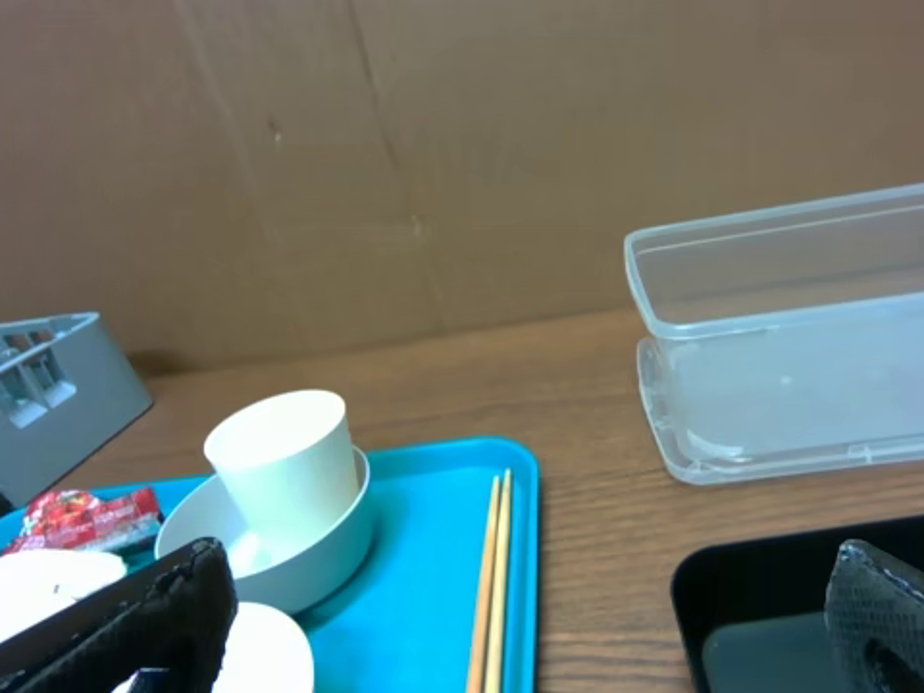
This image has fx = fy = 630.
Q1. How far does the cup at (x=278, y=449) lie from the point of view of this shot? (Unit: meters)
A1. approximately 0.341 m

Q2. Can you see if the cup at (x=278, y=449) is left of the fingertips?
A2. yes

